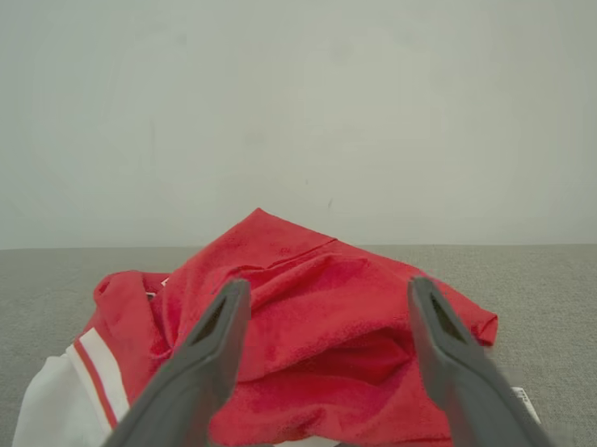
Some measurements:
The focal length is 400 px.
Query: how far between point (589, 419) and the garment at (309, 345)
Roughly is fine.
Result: 7 inches
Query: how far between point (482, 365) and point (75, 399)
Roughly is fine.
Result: 8 inches
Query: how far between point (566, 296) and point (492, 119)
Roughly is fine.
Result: 12 inches
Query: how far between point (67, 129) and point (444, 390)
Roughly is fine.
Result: 29 inches
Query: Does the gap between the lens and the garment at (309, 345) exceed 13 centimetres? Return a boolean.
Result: true
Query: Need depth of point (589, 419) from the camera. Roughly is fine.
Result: 8 inches
